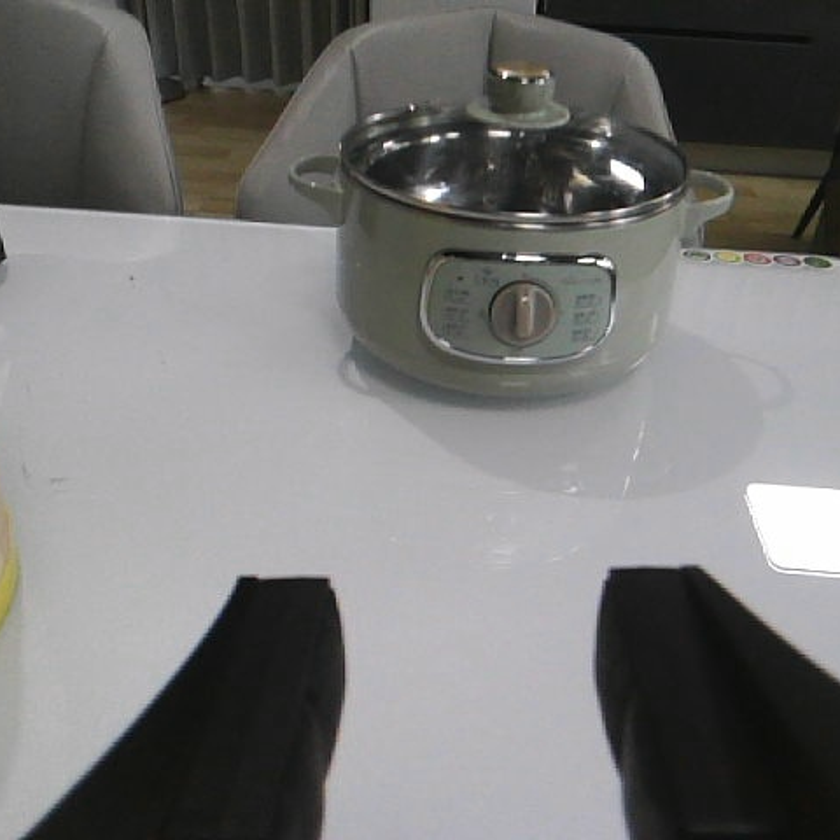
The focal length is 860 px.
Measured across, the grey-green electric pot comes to 0.247 m.
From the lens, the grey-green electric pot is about 0.494 m away.
